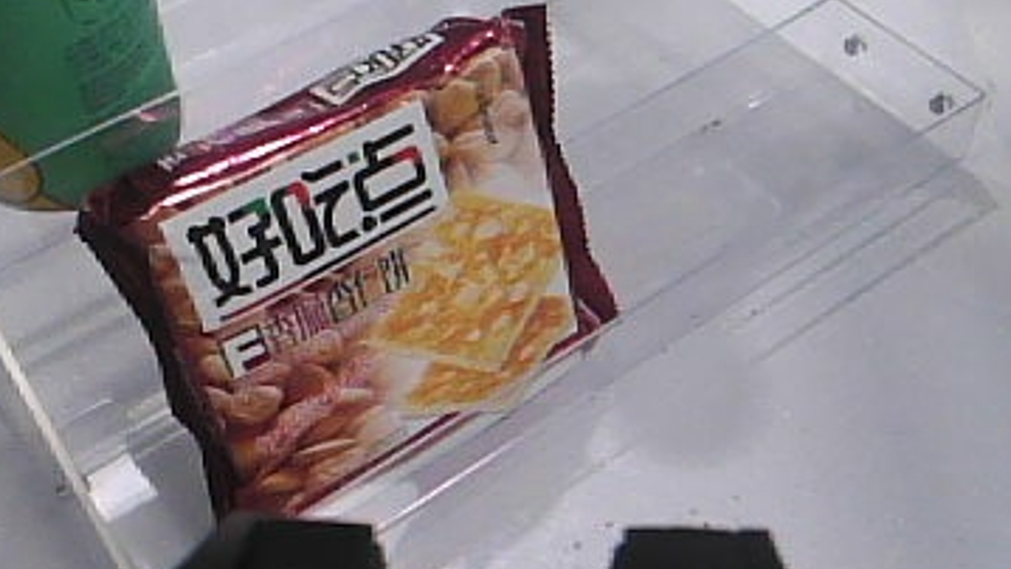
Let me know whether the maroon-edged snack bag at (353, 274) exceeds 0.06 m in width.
Yes
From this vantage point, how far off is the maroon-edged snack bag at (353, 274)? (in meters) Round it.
0.39 m
